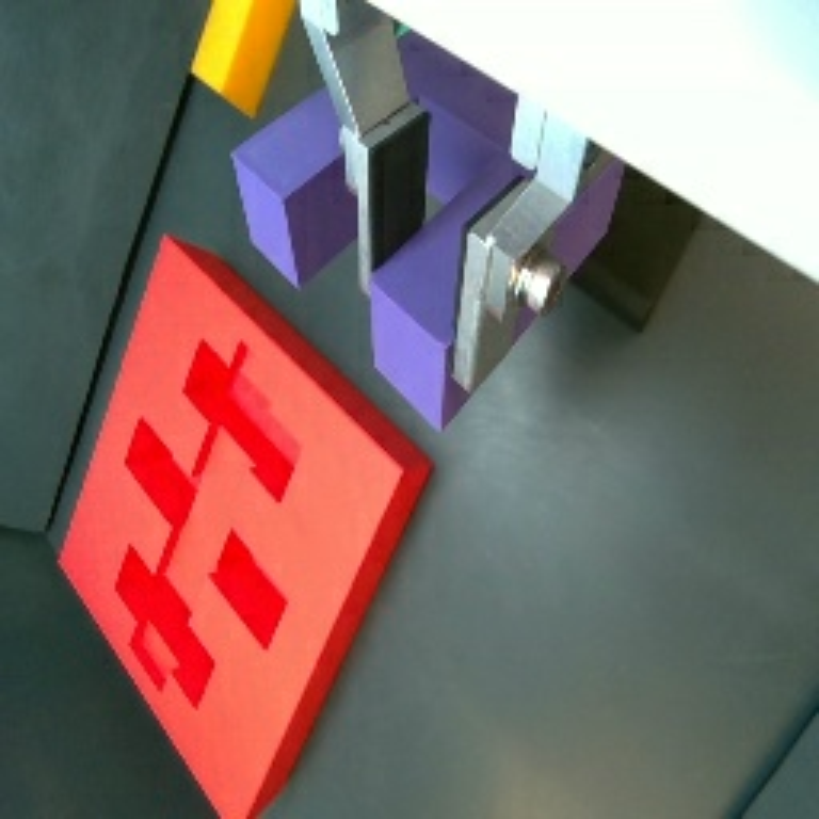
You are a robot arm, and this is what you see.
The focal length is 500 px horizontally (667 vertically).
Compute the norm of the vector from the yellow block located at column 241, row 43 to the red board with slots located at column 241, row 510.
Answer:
25.6 cm
